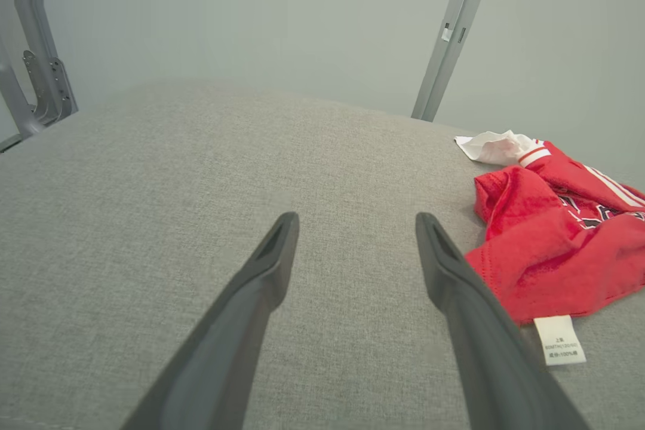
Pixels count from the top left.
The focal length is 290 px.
### Is the white care label near (561, 347) too wide to grasp if the fingers open to 1 cm? Answer yes or no.
yes

### Picture-wise, does getting the white care label near (561, 347) to the garment near (585, 240) require moving it down or up?
up

### Right or left: which way would the garment near (585, 240) need to move to be horizontally centred in the frame?
left

